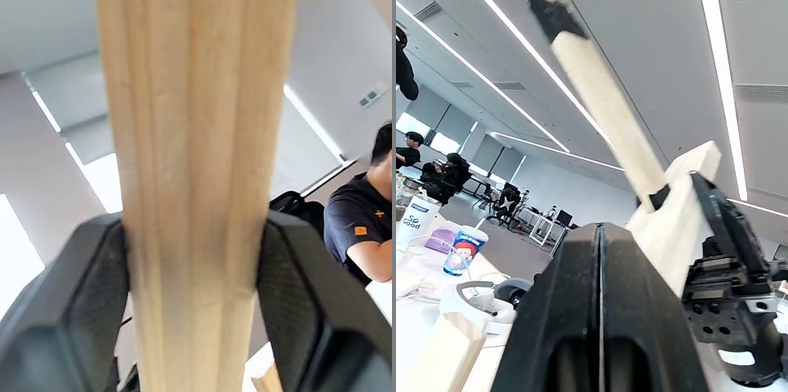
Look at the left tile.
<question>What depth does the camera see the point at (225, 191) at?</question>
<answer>The point at (225, 191) sits about 7.2 centimetres away.</answer>
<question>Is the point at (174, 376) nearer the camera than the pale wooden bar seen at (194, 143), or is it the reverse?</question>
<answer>The pale wooden bar seen at (194, 143) is in front.</answer>
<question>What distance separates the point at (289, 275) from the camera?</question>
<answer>Around 6.6 centimetres.</answer>
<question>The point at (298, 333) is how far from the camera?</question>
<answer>It's roughly 6.2 centimetres from the lens.</answer>
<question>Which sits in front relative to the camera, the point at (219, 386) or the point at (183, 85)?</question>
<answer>That's the point at (183, 85).</answer>
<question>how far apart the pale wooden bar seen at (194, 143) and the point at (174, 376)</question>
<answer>Approximately 8.6 centimetres.</answer>
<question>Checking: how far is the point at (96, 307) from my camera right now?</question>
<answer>Depth: 6.3 centimetres.</answer>
